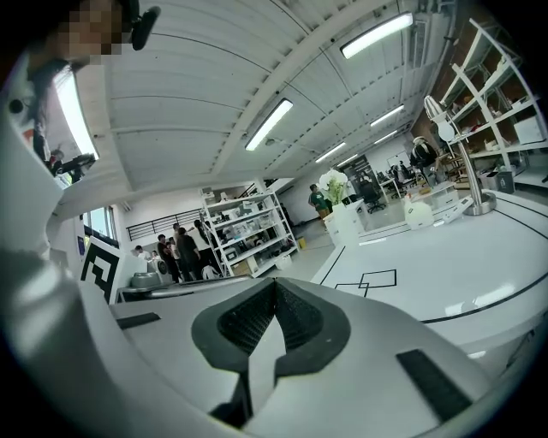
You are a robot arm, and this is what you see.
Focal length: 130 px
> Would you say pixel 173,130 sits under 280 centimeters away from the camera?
Yes
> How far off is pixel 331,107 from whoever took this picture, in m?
2.281 meters
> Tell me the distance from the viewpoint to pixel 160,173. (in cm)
209.7 centimeters
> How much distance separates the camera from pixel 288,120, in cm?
235.4 centimeters
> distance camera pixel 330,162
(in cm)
507.2 centimeters
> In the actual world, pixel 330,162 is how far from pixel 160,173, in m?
5.765 meters
